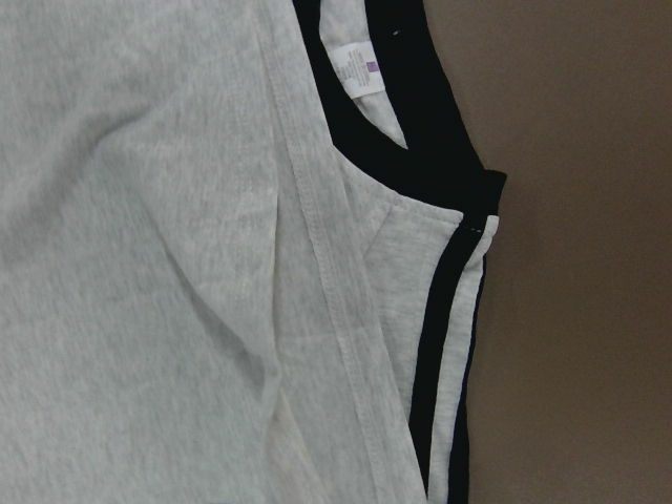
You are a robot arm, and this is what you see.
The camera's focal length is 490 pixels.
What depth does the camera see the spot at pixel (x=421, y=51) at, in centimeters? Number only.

23.5

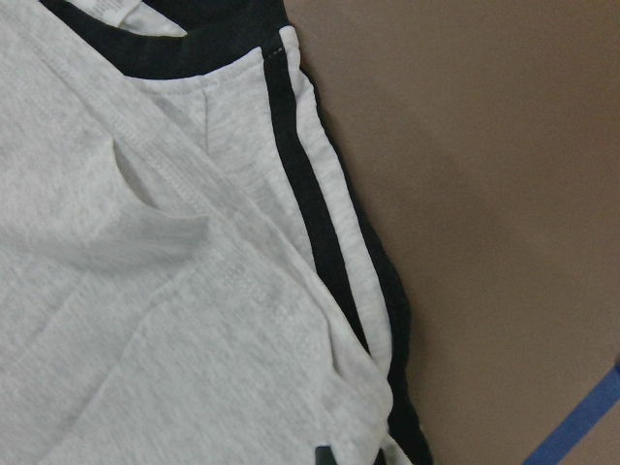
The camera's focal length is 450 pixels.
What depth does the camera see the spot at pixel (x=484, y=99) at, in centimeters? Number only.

19.1

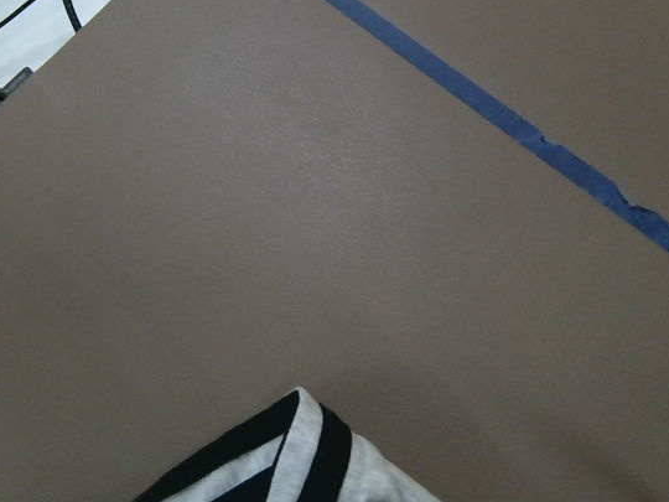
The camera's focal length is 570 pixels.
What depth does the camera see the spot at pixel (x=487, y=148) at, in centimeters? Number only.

25.0

